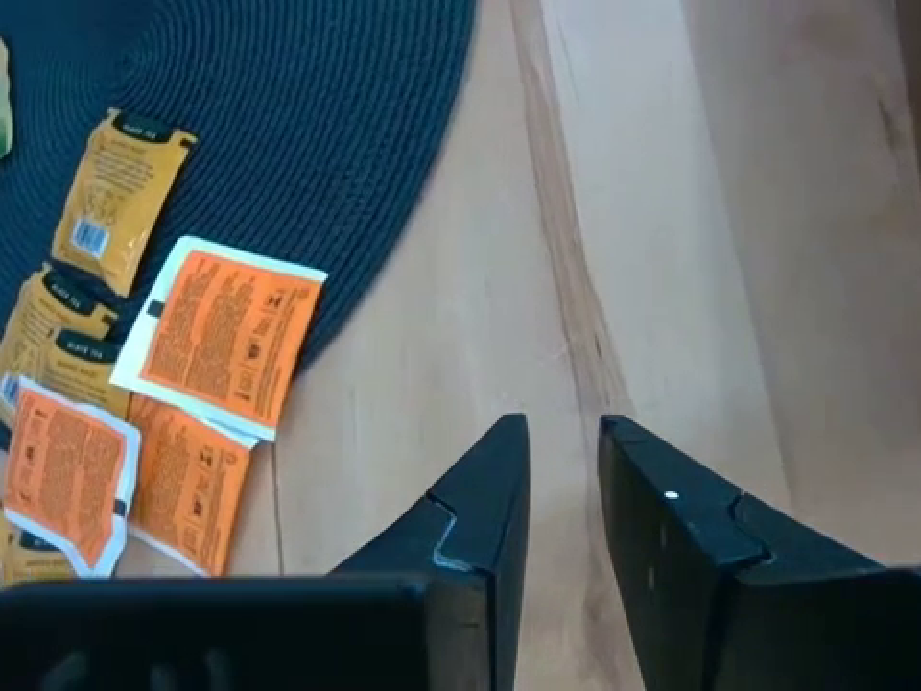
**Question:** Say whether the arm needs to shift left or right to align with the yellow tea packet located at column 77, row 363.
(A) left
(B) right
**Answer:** (A) left

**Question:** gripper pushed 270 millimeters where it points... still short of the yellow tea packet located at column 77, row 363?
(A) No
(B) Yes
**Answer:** (A) No

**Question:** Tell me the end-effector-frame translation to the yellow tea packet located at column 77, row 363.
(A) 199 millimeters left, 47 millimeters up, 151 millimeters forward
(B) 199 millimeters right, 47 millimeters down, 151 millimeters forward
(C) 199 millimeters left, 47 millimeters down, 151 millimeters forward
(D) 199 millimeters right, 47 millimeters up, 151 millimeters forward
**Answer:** (C) 199 millimeters left, 47 millimeters down, 151 millimeters forward

